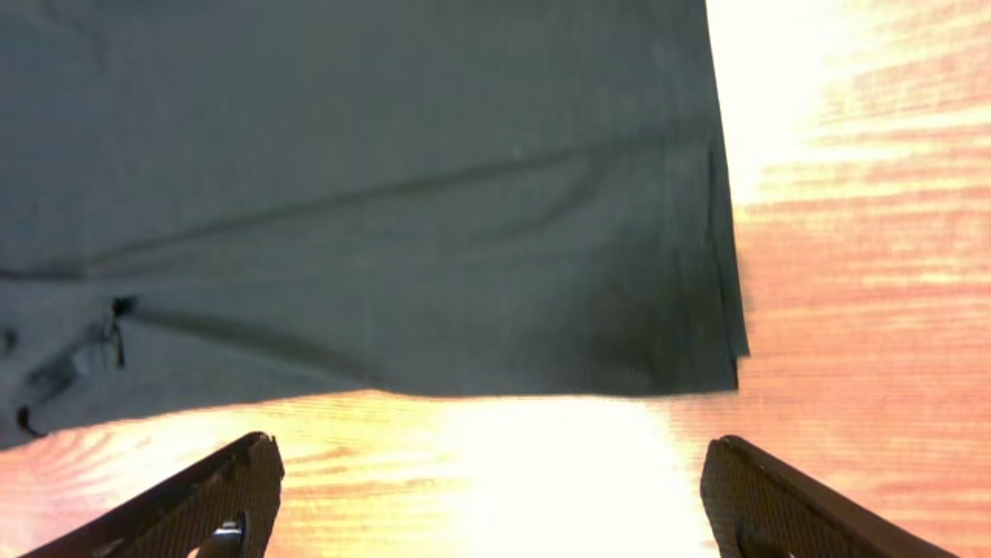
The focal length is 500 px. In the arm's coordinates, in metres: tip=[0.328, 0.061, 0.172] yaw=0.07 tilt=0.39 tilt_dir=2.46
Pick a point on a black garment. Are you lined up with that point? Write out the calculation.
Black garment: at (349, 194)
Where the gripper would land: (591, 288)
Offset right in the image ~ -0.146 m
Offset up in the image ~ 0.048 m
Image right, in the arm's axes = (cos(yaw), sin(yaw)) = (cos(0.07), sin(0.07)) = (0.998, 0.070)
Image up, in the arm's axes = (-sin(yaw), cos(yaw)) = (-0.070, 0.998)
Move = offset right * image right + offset up * image up = -0.146 * (0.998, 0.070) + 0.048 * (-0.070, 0.998) = (-0.149, 0.038) m
New position = tip + move = (0.328, 0.061) + (-0.149, 0.038) = (0.179, 0.099) m
Length of the move = sqrt((-0.149)**2 + 0.038**2) = 0.154 m
Lined up (within 0.02 m)? 0.154 >= 0.02, so no
